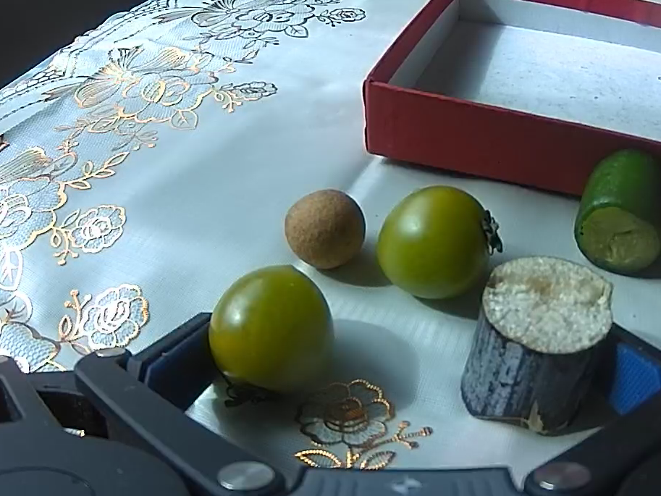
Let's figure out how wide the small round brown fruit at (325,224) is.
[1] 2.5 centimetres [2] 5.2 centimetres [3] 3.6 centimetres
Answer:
[1] 2.5 centimetres
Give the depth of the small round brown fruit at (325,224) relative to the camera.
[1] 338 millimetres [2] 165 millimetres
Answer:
[2] 165 millimetres
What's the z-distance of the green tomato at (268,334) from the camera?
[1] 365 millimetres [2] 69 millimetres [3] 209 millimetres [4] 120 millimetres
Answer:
[4] 120 millimetres
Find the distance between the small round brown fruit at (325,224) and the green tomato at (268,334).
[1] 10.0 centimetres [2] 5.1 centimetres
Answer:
[2] 5.1 centimetres
